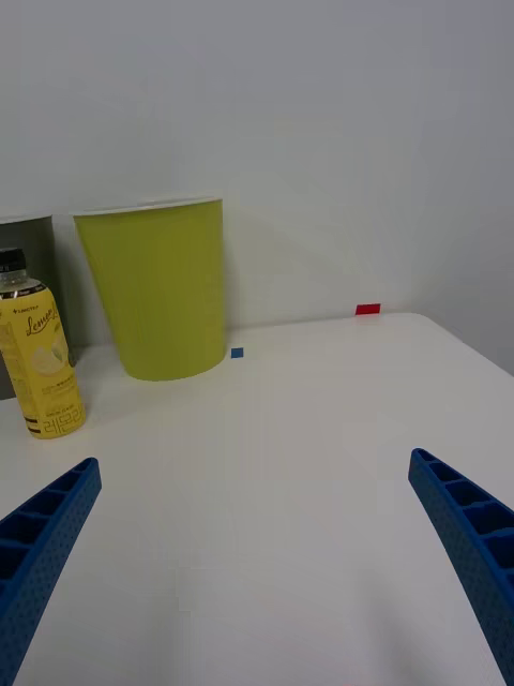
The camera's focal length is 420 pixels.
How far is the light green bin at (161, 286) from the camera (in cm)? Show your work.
Actual size ≈ 23.1 cm
Opposite edges: (147, 205), (168, 379)
Size in the image = √((168 - 147)² + (379 - 205)²) = 175 px
Distance from the camera = focal length × actual size / size in the image = 420 × 23.1 / 175 = 55.4 cm
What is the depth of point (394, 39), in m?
0.580
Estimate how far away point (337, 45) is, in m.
0.577
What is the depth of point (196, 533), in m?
0.327
